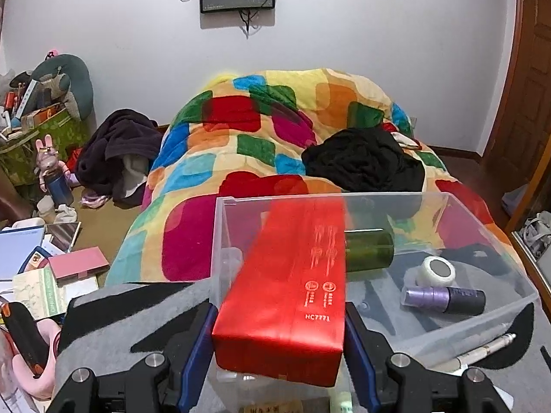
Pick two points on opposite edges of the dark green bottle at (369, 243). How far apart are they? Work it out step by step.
Actual span ~ 4.0 cm
Edges: (368, 229), (371, 270)
Span in the image = sqrt((371 - 368)**2 + (270 - 229)**2) = 41 px
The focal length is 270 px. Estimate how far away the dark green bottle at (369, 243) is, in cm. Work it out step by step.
Depth = focal length * actual span / span in the image = 270 * 4.0 / 41 = 26.3 cm
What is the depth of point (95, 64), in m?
1.053
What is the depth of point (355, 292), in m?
0.242
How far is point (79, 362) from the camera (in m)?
0.168
